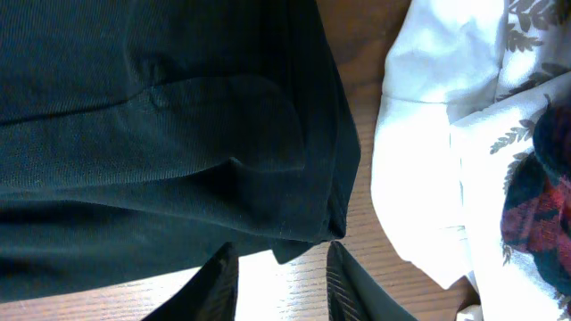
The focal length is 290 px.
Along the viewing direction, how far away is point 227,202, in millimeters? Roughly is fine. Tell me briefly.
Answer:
Point 227,202 sits about 117 mm away.
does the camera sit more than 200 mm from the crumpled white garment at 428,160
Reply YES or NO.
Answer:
NO
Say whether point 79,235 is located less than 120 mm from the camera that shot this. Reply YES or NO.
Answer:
NO
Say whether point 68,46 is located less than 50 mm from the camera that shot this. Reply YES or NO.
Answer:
NO
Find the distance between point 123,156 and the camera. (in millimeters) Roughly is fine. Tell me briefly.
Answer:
Its depth is about 106 mm.
